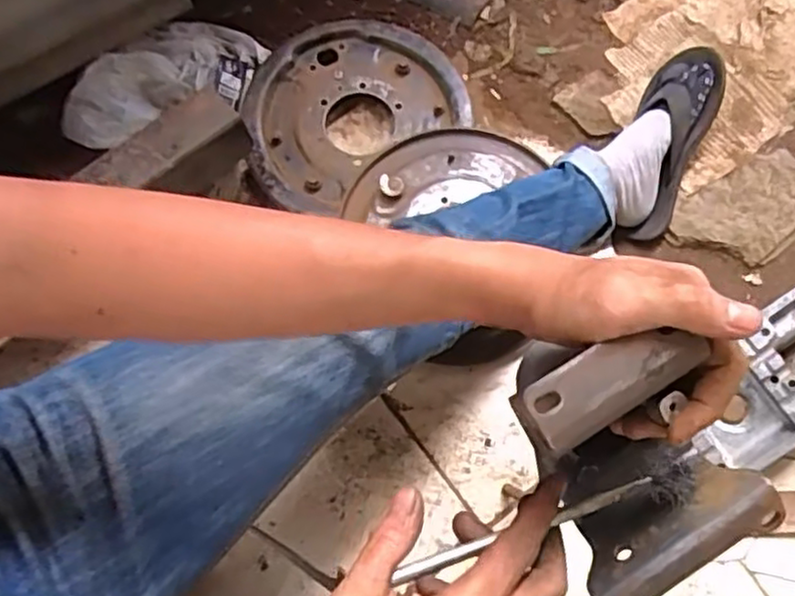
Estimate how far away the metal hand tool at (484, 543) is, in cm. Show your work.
Opposite edges: (391, 580), (652, 479)
Actual size across the line of sight ~ 13.6 cm
Size in the image = sqrt((652 - 391)**2 + (580 - 479)**2) = 280 px
Focal length ~ 700 px
Distance = focal length * actual size / size in the image = 700 * 13.6 / 280 = 34.0 cm
